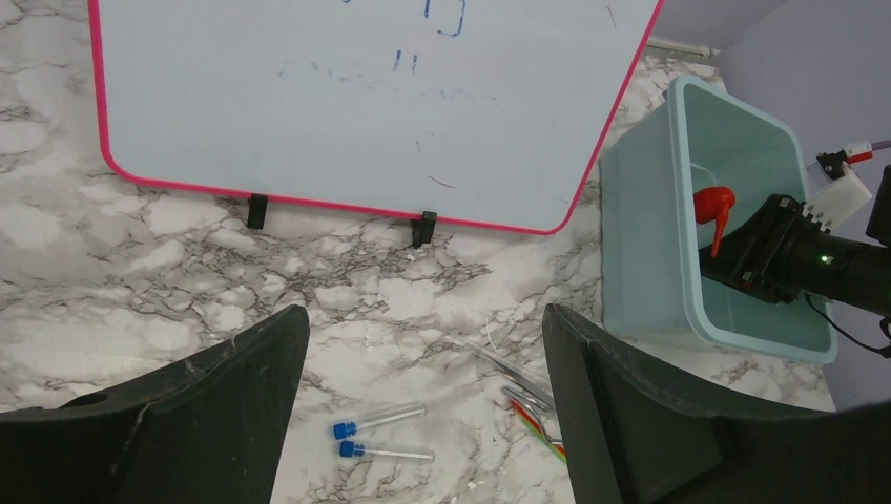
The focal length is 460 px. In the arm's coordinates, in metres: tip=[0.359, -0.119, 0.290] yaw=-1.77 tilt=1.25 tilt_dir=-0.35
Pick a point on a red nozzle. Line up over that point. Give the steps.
Red nozzle: pixel (716, 198)
Where the gripper would land: (305, 379)
Offset right in the picture ≈ 0.357 m
Offset up in the picture ≈ 0.174 m
Picture right, in the arm's axes = (cos(yaw), sin(yaw)) = (cos(-1.77), sin(-1.77)) = (-0.198, -0.980)
Picture up, in the arm's axes = (-sin(yaw), cos(yaw)) = (0.980, -0.198)
Move = offset right × picture right + offset up × picture up = 0.357 × (-0.198, -0.980) + 0.174 × (0.980, -0.198) = (0.100, -0.384) m
New position = tip + move = (0.359, -0.119) + (0.100, -0.384) = (0.459, -0.503) m
Length of the move = √(0.100² + (-0.384)²) = 0.397 m
Lined up already (within 0.02 m)? 0.397 ≥ 0.02, so no
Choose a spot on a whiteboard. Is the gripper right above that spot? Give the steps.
Whiteboard: pixel (394, 107)
Where the gripper would land: (305, 379)
Offset right in the picture ≈ 0.035 m
Offset up in the picture ≈ 0.212 m
Picture right, in the arm's axes = (cos(yaw), sin(yaw)) = (cos(-1.77), sin(-1.77)) = (-0.198, -0.980)
Picture up, in the arm's axes = (-sin(yaw), cos(yaw)) = (0.980, -0.198)
Move = offset right × picture right + offset up × picture up = 0.035 × (-0.198, -0.980) + 0.212 × (0.980, -0.198) = (0.201, -0.076) m
New position = tip + move = (0.359, -0.119) + (0.201, -0.076) = (0.560, -0.195) m
Length of the move = √(0.201² + (-0.076)²) = 0.215 m
Lined up (within 0.02 m)? 0.215 ≥ 0.02, so no
